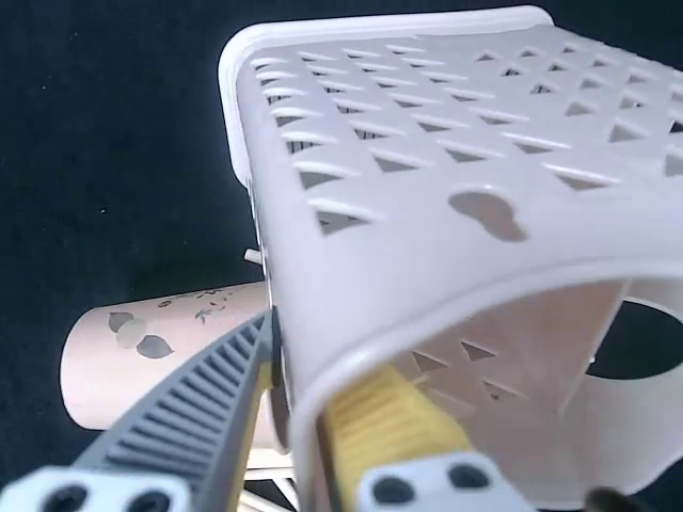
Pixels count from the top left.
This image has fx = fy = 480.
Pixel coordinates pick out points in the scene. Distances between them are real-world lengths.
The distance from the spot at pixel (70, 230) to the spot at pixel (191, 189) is 64 mm.
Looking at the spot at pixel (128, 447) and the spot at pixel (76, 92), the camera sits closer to the spot at pixel (128, 447).
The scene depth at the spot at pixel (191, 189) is 244 mm.
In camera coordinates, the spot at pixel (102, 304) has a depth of 249 mm.
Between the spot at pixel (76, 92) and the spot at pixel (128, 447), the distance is 216 mm.
